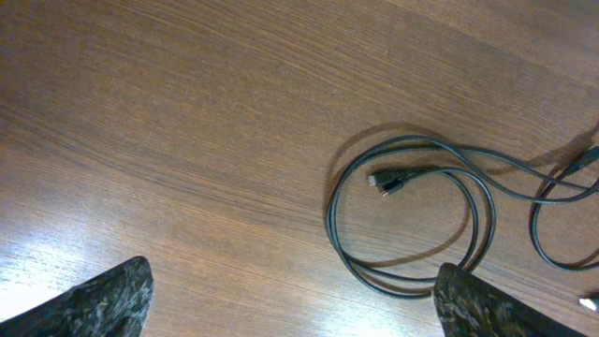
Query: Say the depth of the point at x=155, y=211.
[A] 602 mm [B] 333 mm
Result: [B] 333 mm
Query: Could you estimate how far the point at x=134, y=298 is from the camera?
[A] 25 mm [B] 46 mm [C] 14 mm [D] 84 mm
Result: [D] 84 mm
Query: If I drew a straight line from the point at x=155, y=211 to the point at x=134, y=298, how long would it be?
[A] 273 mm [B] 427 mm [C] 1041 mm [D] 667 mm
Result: [A] 273 mm
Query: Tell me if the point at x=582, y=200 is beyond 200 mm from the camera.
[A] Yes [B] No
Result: [A] Yes
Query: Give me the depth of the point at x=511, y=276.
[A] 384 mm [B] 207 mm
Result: [A] 384 mm
